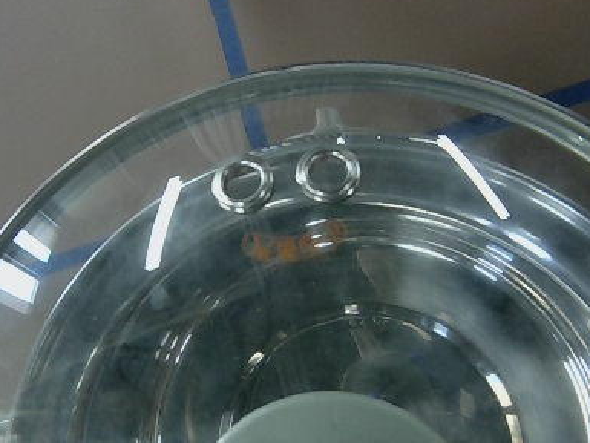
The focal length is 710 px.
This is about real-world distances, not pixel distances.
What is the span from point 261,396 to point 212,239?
2.48 inches

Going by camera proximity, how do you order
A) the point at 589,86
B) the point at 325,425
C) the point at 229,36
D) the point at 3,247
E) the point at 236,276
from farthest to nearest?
1. the point at 229,36
2. the point at 589,86
3. the point at 236,276
4. the point at 3,247
5. the point at 325,425

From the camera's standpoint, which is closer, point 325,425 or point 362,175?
point 325,425

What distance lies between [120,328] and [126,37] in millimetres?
209

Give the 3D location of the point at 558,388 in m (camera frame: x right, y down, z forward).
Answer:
(0.093, 0.059, 0.248)

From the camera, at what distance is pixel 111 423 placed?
0.803ft

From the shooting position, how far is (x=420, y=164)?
0.238 metres

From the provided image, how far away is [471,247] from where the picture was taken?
0.247 metres

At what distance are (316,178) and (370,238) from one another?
30 mm

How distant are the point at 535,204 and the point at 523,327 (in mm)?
48

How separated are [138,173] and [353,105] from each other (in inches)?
2.95

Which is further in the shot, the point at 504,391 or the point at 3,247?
the point at 504,391

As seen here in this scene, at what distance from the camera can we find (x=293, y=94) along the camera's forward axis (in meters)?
0.235

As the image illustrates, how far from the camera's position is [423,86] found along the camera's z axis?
0.226 m

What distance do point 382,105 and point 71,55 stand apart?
0.236m

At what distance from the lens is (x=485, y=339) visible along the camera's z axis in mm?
261

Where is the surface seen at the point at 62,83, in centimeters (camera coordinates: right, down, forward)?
(-13.2, -7.8, 40.2)

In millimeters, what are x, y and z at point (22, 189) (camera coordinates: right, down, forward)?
(-155, -18, 399)

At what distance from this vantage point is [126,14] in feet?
1.310

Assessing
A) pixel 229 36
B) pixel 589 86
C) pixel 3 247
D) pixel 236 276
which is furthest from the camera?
pixel 229 36

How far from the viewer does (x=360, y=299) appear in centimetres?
26.4

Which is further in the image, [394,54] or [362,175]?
[394,54]

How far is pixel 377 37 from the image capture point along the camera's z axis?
372mm
